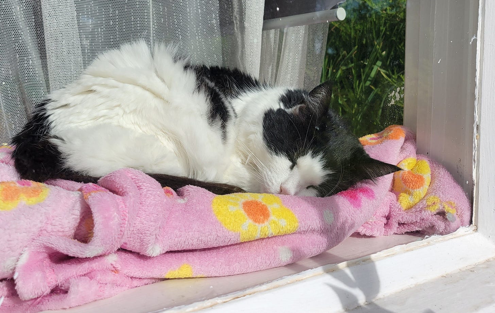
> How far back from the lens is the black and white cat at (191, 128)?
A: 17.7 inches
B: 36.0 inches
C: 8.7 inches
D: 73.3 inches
A
